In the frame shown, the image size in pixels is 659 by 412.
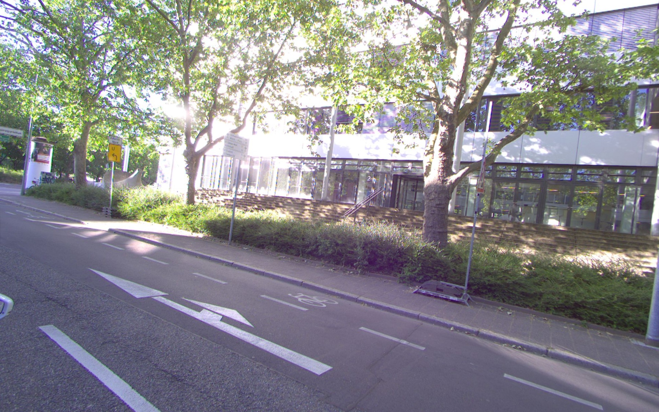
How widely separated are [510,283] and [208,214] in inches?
421

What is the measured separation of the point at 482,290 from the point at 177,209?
1129cm

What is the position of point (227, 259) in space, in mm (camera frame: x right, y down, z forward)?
(-2757, 1142, 9018)

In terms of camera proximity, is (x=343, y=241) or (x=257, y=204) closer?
(x=343, y=241)

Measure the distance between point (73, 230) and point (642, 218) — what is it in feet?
82.3

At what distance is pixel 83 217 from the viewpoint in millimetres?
14500

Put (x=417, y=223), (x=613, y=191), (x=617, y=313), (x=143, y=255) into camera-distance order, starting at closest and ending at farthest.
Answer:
(x=617, y=313), (x=143, y=255), (x=417, y=223), (x=613, y=191)

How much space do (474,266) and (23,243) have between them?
405 inches

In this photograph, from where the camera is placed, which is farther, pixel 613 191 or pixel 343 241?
pixel 613 191

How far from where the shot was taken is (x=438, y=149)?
862 centimetres

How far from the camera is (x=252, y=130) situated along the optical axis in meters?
29.7

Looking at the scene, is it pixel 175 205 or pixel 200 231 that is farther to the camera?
pixel 175 205

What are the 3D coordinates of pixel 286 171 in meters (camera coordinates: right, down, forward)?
(-3.74, -3.51, 28.52)

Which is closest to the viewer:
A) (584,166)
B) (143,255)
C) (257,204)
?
(143,255)

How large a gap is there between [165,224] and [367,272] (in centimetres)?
913

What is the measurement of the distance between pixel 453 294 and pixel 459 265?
4.52 feet

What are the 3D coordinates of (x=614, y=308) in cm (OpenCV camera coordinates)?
(536, 170, 641)

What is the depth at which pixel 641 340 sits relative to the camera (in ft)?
19.5

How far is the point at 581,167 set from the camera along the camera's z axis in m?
17.3

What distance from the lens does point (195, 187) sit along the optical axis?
14.1 metres

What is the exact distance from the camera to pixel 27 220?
11795mm

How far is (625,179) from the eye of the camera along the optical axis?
19.7m

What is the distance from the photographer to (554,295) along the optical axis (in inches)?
275
